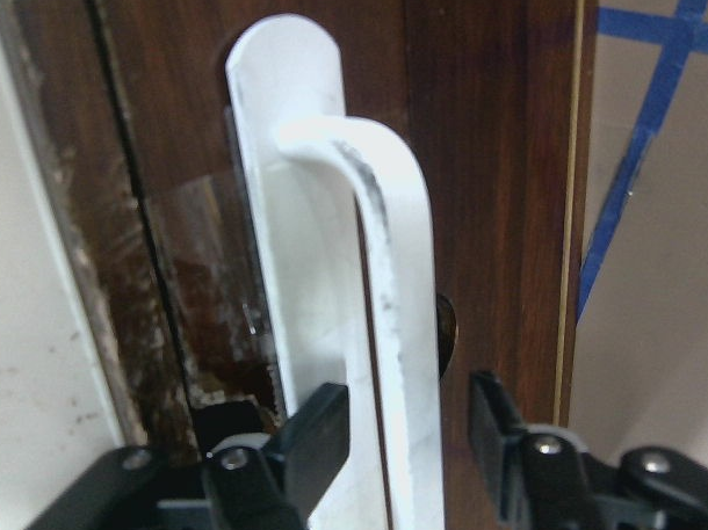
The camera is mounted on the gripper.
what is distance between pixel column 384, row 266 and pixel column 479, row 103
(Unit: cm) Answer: 9.3
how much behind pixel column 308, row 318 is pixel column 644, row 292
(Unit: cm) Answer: 10.1
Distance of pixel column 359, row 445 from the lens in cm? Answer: 15.9
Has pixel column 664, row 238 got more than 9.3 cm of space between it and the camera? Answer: Yes
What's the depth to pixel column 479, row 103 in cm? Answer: 17.7
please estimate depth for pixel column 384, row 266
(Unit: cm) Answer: 10.8
